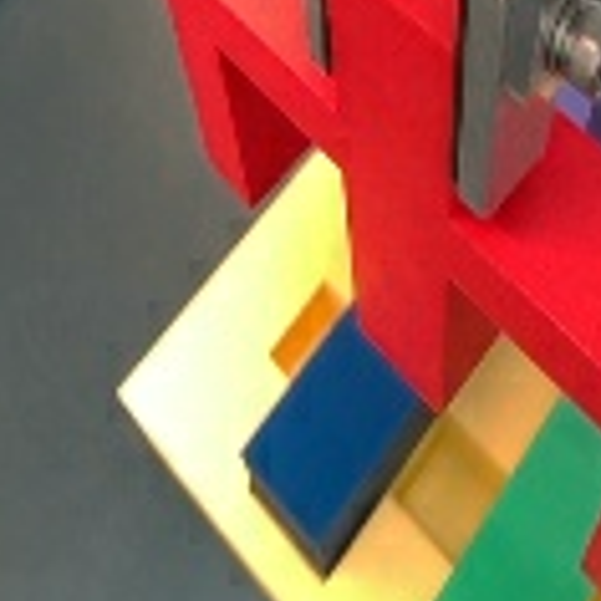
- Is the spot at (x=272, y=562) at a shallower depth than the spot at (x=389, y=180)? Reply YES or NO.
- NO
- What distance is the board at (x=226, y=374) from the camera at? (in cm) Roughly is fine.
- Looks like 32 cm.
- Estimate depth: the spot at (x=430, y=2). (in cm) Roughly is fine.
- Maybe 13 cm.
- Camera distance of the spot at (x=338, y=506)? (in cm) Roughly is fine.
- It's roughly 26 cm from the lens.
